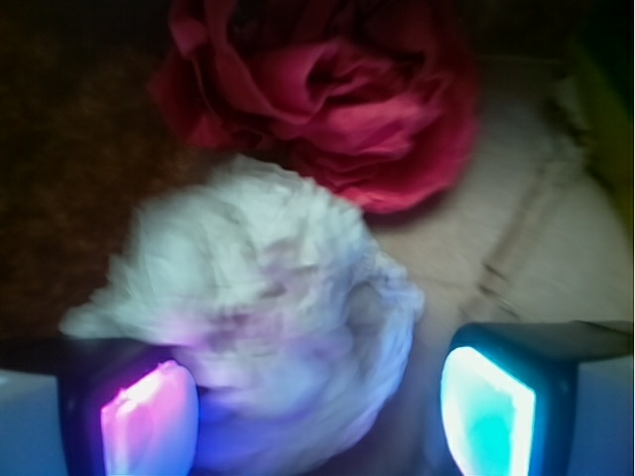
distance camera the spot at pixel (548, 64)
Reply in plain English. Close to 7.2 centimetres.
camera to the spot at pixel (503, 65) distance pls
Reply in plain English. The spot at pixel (503, 65) sits about 7.7 centimetres away.
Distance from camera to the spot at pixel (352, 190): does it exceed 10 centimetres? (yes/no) No
